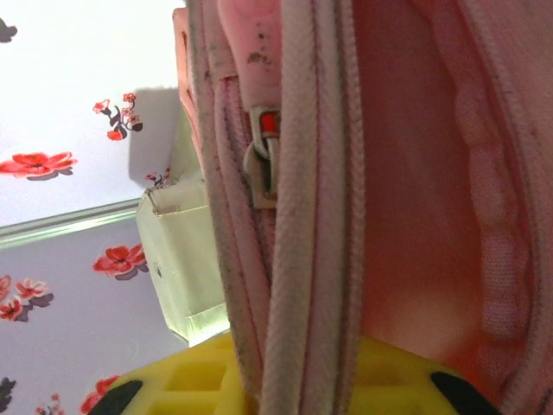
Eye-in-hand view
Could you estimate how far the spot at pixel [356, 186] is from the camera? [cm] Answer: It's roughly 6.3cm from the lens.
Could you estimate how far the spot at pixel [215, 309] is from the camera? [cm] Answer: It's roughly 51.0cm from the lens.
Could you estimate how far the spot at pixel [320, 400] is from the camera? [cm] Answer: It's roughly 5.7cm from the lens.
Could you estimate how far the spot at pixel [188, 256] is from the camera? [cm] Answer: It's roughly 50.7cm from the lens.
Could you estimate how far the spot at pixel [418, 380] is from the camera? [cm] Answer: It's roughly 6.1cm from the lens.
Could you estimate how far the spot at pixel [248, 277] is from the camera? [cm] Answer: It's roughly 6.9cm from the lens.
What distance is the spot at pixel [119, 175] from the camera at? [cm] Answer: Close to 70.3cm.
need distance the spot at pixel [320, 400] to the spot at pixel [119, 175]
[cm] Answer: roughly 73.8cm
